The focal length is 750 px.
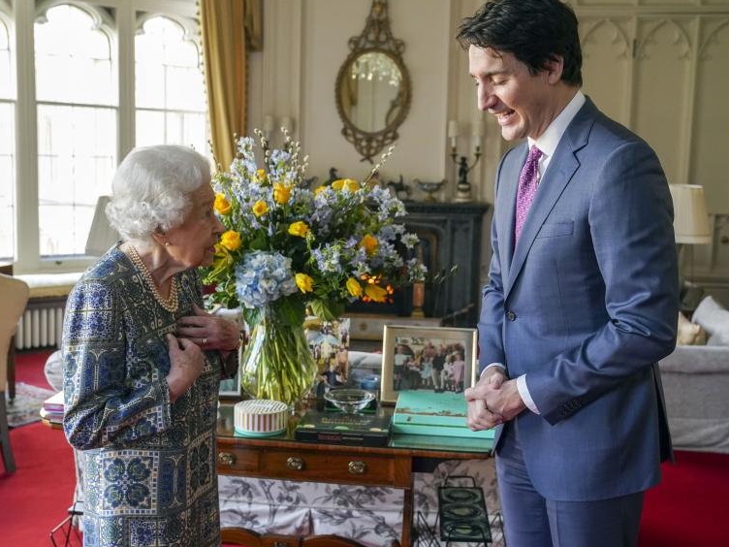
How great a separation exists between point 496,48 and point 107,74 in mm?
6347

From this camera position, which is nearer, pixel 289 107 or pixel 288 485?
pixel 288 485

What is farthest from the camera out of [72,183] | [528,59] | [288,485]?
[72,183]

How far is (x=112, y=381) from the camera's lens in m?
1.52

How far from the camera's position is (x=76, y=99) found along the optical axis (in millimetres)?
6842

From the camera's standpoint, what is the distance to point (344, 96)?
7353mm

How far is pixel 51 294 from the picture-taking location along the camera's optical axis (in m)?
6.21

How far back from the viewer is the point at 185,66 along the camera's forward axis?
739 cm

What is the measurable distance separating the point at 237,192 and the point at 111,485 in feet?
3.15

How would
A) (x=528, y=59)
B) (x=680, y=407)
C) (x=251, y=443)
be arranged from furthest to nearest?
(x=680, y=407) → (x=251, y=443) → (x=528, y=59)

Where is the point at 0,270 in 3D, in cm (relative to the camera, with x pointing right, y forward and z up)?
(-253, 516, 2)

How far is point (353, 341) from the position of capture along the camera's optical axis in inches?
267

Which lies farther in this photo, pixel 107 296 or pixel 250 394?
pixel 250 394

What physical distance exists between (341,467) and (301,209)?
793 mm

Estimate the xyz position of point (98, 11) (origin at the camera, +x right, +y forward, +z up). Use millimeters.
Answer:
(-2453, 6841, 2417)

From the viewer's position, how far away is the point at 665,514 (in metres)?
3.56

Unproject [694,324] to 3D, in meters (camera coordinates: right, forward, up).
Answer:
(2.04, 4.64, -0.31)

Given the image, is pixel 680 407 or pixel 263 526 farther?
pixel 680 407

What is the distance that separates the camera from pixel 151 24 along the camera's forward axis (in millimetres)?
7171

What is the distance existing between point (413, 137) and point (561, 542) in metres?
6.15

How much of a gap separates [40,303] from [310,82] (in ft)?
10.7

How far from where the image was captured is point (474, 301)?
23.2ft

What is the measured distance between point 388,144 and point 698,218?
3.19m
